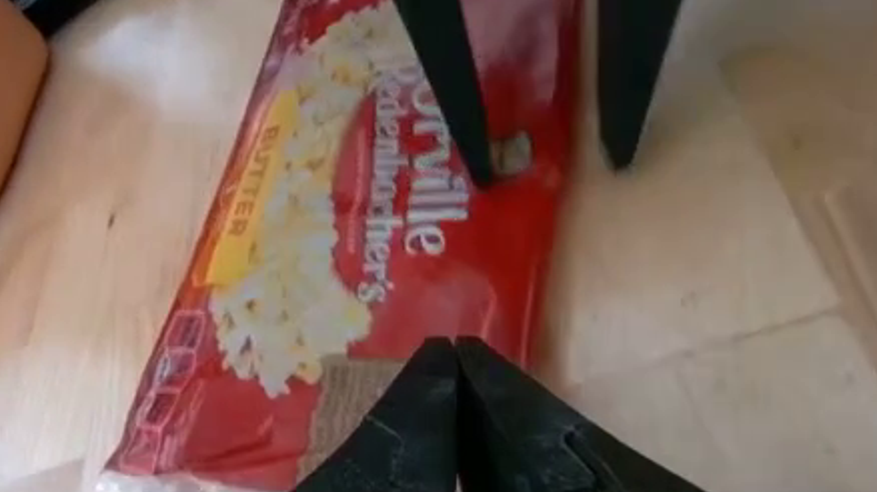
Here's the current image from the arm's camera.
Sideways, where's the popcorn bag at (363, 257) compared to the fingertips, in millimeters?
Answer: 18 mm left
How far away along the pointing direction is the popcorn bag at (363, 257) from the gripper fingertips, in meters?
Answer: 0.03 m
